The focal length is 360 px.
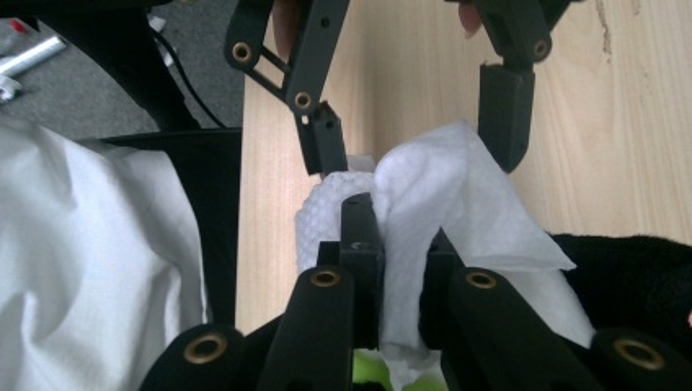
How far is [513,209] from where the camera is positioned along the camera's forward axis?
0.10 m

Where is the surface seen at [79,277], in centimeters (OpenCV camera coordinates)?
(-20.2, 6.2, 26.7)

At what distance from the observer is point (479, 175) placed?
3.81 inches

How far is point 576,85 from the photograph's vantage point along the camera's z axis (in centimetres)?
24.4

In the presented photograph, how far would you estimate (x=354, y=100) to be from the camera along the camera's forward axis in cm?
25.2

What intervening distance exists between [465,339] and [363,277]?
2.6 centimetres

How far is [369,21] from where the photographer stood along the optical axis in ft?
0.86

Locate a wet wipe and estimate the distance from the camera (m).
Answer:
(408, 212), 0.089 m

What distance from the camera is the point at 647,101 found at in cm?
23.9

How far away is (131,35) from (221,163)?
0.14 m

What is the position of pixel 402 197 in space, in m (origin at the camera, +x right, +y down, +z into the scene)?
(0.015, 0.000, 0.090)

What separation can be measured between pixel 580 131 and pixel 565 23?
0.08 m

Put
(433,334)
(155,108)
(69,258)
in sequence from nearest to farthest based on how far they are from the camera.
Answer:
(433,334) < (69,258) < (155,108)

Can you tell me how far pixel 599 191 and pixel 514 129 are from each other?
13.8cm

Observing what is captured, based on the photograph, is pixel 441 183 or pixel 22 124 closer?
pixel 441 183

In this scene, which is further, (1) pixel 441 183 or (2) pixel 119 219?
(2) pixel 119 219

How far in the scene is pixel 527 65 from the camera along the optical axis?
0.408 ft

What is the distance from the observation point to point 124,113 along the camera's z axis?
0.98 metres
